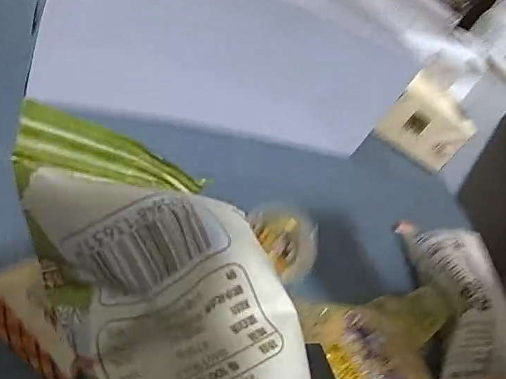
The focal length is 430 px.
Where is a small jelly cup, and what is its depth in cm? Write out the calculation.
Location: (283, 235)
Opposite edges: (271, 206), (309, 271)
Span in the image = √((309 − 271)² + (271 − 206)²) = 75 px
True span ≈ 4.3 cm
Distance from the camera = focal length × true span ÷ span in the image = 430 × 4.3 ÷ 75 = 24.7 cm
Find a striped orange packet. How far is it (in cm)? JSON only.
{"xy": [21, 319], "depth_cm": 15.3}
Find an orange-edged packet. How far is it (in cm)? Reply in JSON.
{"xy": [469, 312], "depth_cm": 25.1}
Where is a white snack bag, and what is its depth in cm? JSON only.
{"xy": [196, 340], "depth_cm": 7.2}
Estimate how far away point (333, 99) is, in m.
0.32
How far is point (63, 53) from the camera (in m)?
0.23
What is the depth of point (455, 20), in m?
0.80
